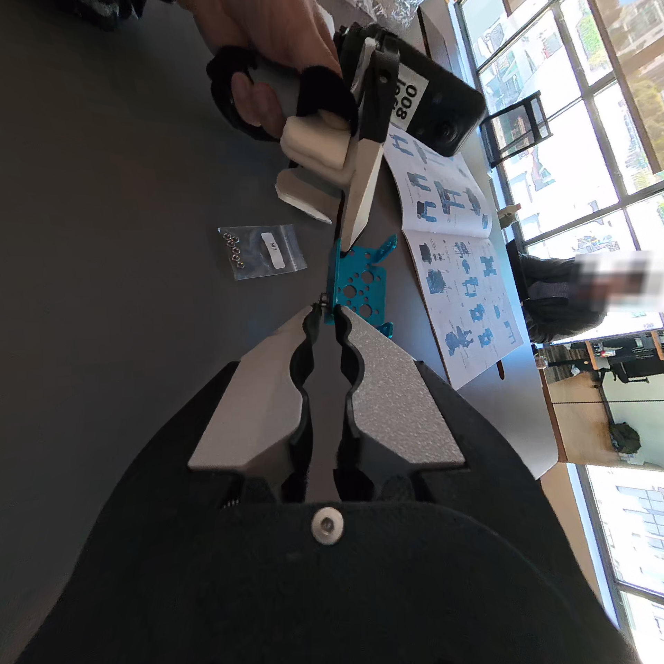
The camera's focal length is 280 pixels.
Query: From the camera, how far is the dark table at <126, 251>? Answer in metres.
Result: 0.159 m
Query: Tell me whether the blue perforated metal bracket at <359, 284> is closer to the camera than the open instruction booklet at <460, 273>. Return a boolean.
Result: true
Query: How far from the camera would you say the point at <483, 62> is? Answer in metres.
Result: 3.593 m
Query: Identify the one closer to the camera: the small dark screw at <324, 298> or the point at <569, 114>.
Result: the small dark screw at <324, 298>
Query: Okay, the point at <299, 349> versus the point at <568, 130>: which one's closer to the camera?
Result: the point at <299, 349>
